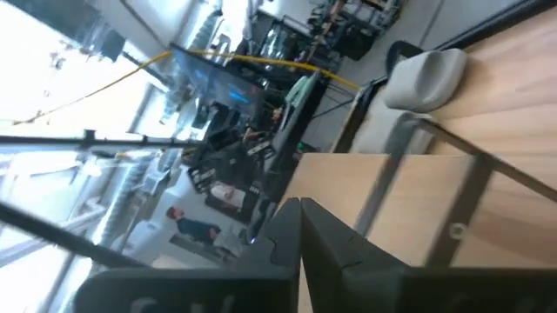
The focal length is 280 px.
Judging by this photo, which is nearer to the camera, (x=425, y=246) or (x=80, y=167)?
(x=425, y=246)

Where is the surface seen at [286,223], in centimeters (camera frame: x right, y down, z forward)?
(0.4, 1.9, 8.1)

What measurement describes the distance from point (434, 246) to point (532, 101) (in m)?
0.27

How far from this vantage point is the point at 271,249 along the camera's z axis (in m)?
0.07

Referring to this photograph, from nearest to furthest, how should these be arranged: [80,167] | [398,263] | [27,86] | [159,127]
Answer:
[398,263], [27,86], [80,167], [159,127]

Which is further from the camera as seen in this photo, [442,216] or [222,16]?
[222,16]

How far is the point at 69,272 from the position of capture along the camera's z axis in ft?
11.18

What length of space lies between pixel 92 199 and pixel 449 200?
15.182 ft

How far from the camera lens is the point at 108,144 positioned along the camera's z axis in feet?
9.00

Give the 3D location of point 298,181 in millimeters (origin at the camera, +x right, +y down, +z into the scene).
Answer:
(39, 38, 453)

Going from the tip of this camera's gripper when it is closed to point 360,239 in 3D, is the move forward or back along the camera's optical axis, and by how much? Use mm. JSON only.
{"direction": "back", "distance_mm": 38}

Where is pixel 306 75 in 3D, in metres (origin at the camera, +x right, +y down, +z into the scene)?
(0.129, -0.326, 1.118)

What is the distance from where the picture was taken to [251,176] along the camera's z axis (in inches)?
25.60

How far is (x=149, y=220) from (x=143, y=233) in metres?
0.20

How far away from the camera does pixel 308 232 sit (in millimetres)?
87

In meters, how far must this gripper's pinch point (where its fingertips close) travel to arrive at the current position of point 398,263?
0.05

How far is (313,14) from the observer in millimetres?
4907

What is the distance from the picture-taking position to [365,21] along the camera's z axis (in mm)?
4804

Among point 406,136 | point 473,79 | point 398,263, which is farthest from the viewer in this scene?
point 473,79

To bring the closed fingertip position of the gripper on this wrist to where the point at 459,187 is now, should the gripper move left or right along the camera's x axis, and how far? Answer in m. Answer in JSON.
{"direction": "right", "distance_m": 0.073}

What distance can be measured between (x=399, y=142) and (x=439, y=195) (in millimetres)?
37

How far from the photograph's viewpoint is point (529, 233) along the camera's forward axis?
0.23 meters

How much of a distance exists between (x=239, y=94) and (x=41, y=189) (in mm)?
2976

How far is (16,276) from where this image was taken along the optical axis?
9.114ft

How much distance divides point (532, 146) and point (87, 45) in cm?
302.3

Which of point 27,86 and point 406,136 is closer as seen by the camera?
point 406,136

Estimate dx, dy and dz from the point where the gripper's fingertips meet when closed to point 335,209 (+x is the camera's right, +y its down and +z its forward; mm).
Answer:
(45, 29, 146)
